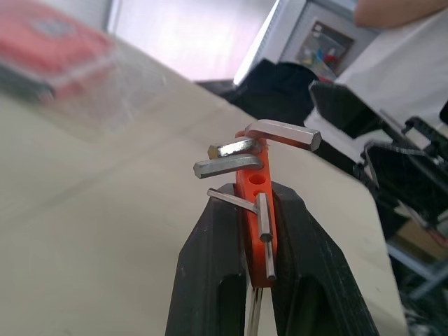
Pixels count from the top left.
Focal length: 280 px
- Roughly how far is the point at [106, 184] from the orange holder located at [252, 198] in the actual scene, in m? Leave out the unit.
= 0.235
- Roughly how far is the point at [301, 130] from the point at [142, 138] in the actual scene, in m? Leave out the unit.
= 0.319
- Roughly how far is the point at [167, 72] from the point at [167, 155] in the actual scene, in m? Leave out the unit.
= 0.315
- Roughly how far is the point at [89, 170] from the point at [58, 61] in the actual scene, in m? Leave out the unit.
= 0.162
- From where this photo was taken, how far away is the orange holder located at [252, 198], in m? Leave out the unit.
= 0.074
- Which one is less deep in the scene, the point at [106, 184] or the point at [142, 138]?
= point at [106, 184]
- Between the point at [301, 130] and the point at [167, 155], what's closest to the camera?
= point at [301, 130]
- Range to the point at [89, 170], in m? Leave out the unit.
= 0.277
